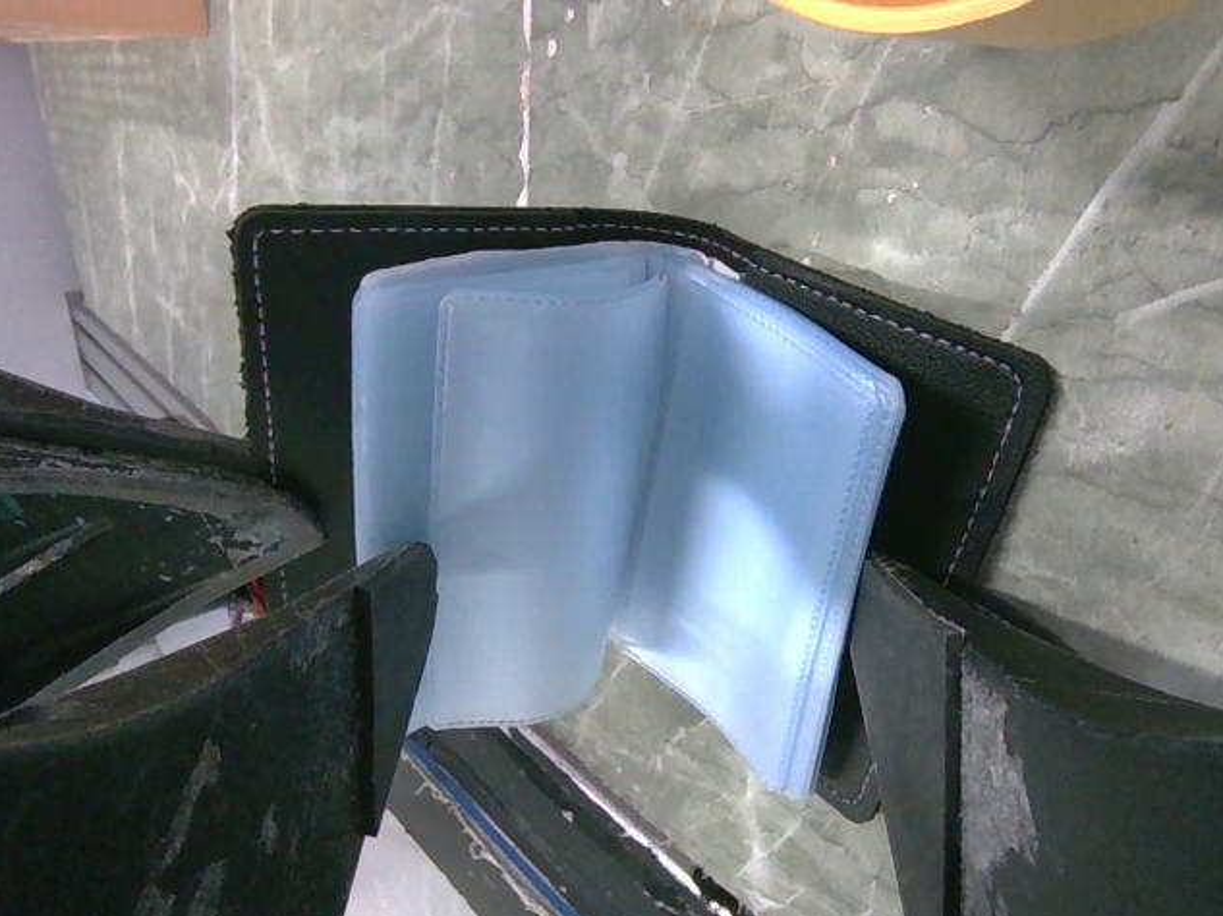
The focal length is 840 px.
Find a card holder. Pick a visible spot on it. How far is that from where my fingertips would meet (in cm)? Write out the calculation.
Where the fingertips would meet: pixel (639, 565), depth ≈ 14.9 cm
Card holder: pixel (625, 429), depth ≈ 15.0 cm
Forward = object depth - fingertip depth = 15.0 - 14.9 = 0.1 cm
Right of the fingertips ≈ -0.3 cm
Down from the fingertips ≈ -2.4 cm
Straight-line distance = √(forward² + right² + down²) = √(0.1² + (-0.3)² + (-2.4)²) = 2.4 cm
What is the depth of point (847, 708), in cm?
16.3
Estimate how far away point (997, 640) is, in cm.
9.4
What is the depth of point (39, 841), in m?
0.06
